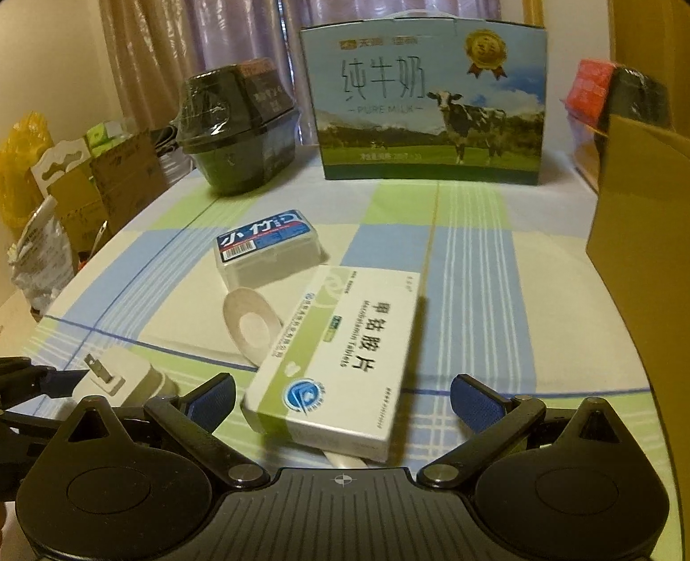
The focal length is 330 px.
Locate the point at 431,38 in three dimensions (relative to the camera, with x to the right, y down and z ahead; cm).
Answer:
(9.2, -25.9, 27.9)

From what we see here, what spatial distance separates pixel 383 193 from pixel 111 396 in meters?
0.33

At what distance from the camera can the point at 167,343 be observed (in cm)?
23.0

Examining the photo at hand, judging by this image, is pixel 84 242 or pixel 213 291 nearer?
pixel 213 291

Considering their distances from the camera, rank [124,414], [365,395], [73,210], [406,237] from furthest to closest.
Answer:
[73,210]
[406,237]
[365,395]
[124,414]

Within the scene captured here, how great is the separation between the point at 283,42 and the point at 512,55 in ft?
3.77

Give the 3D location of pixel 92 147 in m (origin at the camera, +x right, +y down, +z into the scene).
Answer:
(-1.035, -0.564, 1.004)

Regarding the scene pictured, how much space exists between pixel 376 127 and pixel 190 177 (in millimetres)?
359

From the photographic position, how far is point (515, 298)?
0.726 ft

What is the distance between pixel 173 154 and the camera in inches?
47.83

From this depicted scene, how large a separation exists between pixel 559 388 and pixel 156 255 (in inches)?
15.64

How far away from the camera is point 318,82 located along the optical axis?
0.34 meters

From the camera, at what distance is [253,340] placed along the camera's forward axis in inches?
8.30

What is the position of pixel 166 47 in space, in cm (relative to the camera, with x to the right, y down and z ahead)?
(-83.0, -111.1, 111.8)

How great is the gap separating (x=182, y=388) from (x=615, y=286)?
32.7 centimetres

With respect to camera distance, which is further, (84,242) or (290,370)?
(84,242)

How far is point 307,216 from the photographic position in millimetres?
352

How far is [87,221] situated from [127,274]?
84.8cm

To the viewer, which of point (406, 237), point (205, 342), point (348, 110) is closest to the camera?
point (205, 342)

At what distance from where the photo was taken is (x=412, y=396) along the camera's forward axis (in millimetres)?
175

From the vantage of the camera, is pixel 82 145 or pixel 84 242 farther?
pixel 82 145

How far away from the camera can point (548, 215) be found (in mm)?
304

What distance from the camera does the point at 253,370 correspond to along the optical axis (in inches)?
8.04
